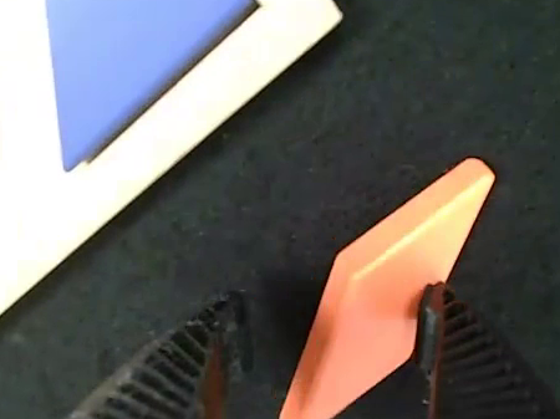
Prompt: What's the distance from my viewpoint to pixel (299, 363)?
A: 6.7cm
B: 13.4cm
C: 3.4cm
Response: B

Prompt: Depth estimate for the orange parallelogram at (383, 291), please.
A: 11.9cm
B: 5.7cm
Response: A

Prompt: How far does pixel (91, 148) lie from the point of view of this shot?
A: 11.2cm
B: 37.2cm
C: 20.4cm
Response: A

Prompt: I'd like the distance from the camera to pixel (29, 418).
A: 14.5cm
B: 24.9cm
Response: A

